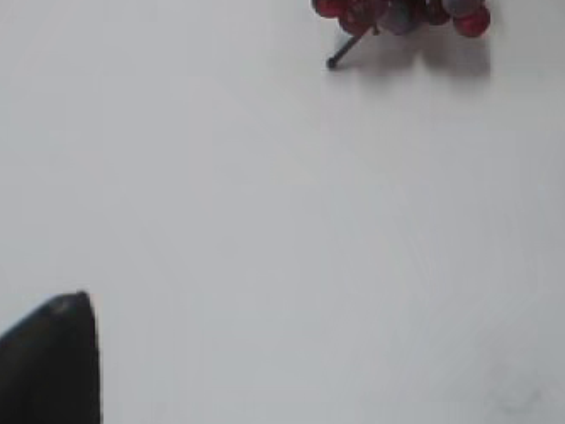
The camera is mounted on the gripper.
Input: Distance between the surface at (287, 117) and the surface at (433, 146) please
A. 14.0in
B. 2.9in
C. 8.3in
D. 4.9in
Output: B.
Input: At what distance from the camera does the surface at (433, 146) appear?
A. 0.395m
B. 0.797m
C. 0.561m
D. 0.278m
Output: A.
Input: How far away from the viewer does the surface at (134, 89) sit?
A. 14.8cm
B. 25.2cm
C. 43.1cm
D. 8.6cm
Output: C.
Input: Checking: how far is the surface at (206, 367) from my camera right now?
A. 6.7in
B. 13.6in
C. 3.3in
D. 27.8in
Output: B.
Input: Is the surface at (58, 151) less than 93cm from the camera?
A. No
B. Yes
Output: B.
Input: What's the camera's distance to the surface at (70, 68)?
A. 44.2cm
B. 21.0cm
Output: A.
